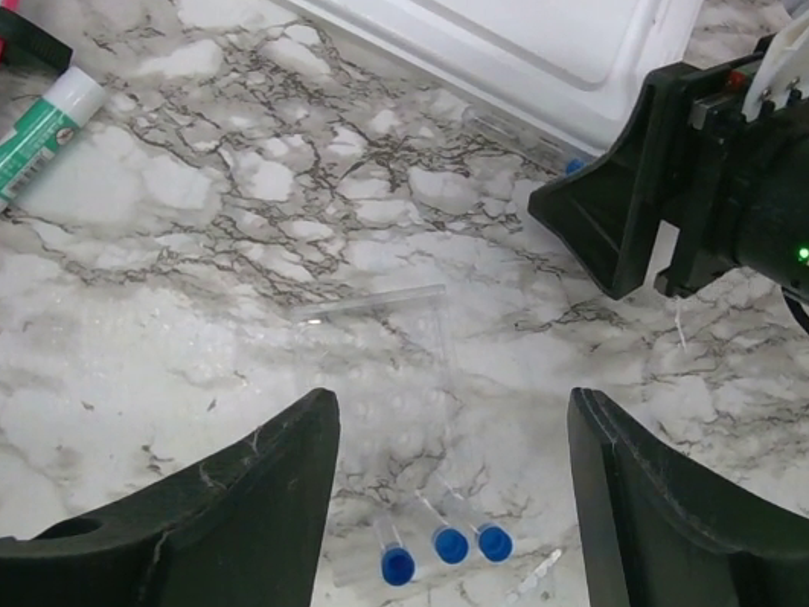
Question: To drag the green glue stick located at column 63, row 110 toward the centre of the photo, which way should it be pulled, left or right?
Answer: right

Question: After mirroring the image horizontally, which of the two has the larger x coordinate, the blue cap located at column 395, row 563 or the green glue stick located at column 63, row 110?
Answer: the green glue stick

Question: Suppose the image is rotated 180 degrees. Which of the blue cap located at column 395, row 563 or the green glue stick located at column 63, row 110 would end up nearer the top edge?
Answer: the blue cap

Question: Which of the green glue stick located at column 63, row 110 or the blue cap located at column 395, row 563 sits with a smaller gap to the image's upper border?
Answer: the green glue stick

